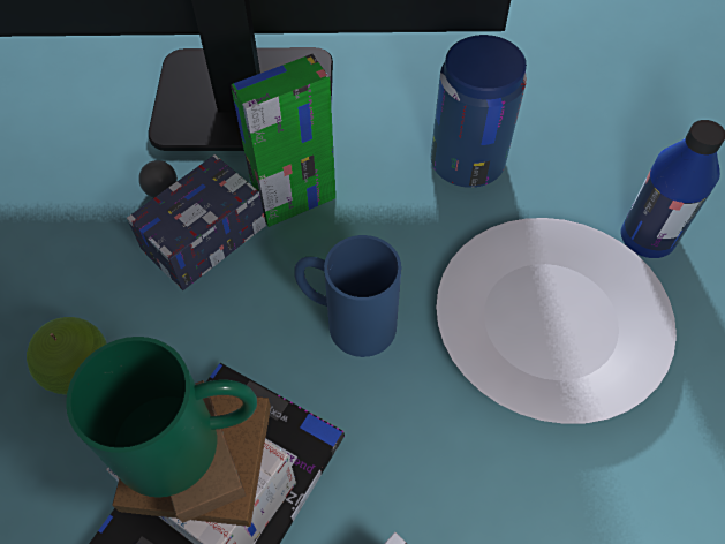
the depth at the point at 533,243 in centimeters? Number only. 80
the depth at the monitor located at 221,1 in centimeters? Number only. 76
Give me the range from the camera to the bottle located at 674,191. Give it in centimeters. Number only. 71
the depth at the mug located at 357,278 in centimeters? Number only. 73
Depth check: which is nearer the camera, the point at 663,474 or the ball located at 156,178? point at 663,474
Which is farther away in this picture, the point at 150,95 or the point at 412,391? point at 150,95
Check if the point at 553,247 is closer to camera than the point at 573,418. no
